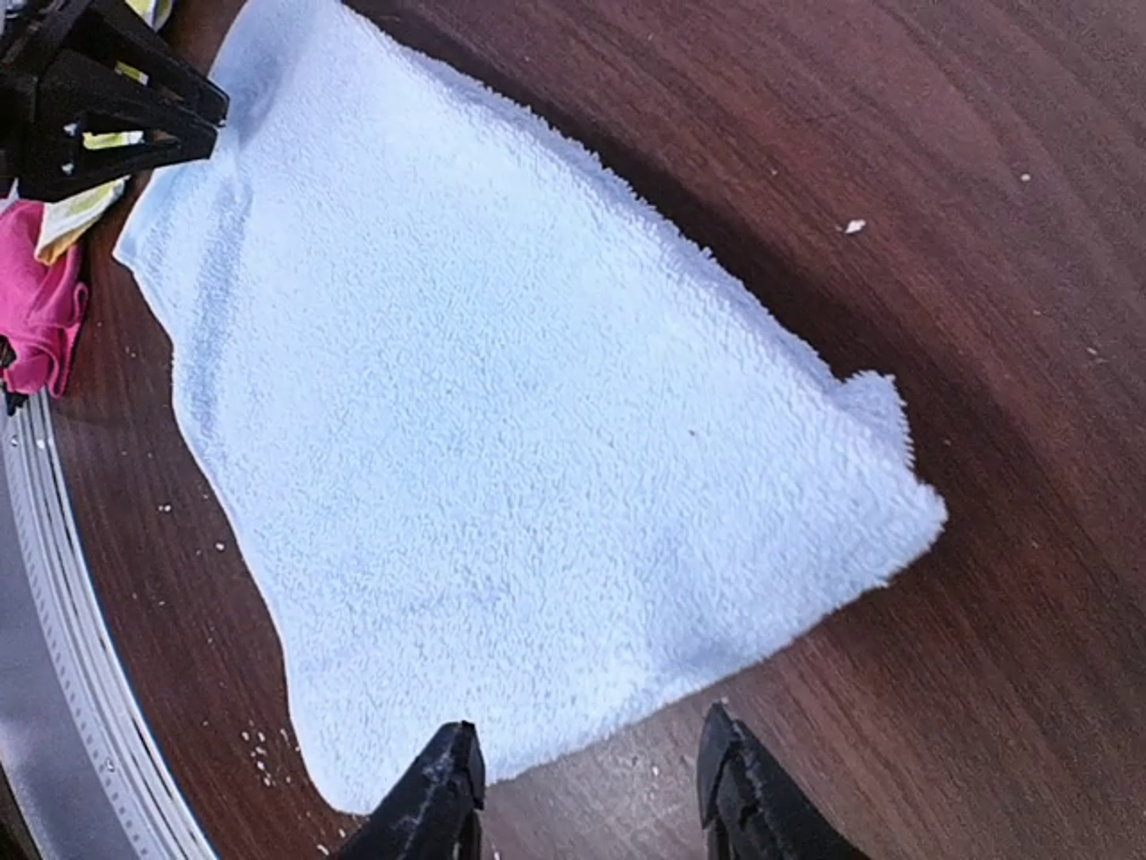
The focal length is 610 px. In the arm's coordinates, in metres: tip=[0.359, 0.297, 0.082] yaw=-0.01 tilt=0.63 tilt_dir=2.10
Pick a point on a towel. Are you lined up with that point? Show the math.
Towel: at (539, 482)
Spot straight below the gripper: (644, 695)
Gap right in the image ≈ -0.031 m
Gap up in the image ≈ 0.048 m
Image right, in the arm's axes = (cos(yaw), sin(yaw)) = (cos(-0.01), sin(-0.01)) = (1.000, -0.010)
Image up, in the arm's axes = (-sin(yaw), cos(yaw)) = (0.010, 1.000)
Move = gap right × image right + gap up × image up = -0.031 × (1.000, -0.010) + 0.048 × (0.010, 1.000) = (-0.031, 0.048) m
New position = tip + move = (0.359, 0.297) + (-0.031, 0.048) = (0.328, 0.345) m
Length of the move = √((-0.031)² + 0.048²) = 0.057 m
Lined up (within 0.02 m)? 0.057 ≥ 0.02, so no
